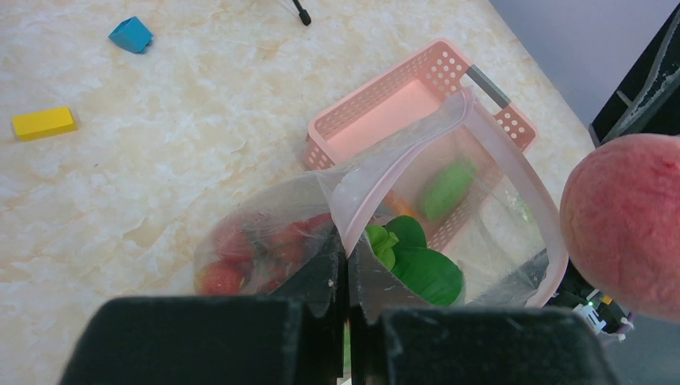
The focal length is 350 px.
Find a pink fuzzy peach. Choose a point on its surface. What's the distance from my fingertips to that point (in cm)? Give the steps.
Where the fingertips would meet: at (345, 237), depth ≈ 14.9 cm
Pink fuzzy peach: at (619, 210), depth ≈ 11.7 cm
Ahead = object depth − fingertip depth = 11.7 − 14.9 = -3.2 cm
Right of the fingertips ≈ 9.4 cm
Down from the fingertips ≈ -1.3 cm
Distance = √(ahead² + right² + down²) = √((-3.2)² + 9.4² + (-1.3)²) = 10.0 cm
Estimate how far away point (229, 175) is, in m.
0.420
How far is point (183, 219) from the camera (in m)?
0.384
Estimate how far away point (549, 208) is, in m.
0.197
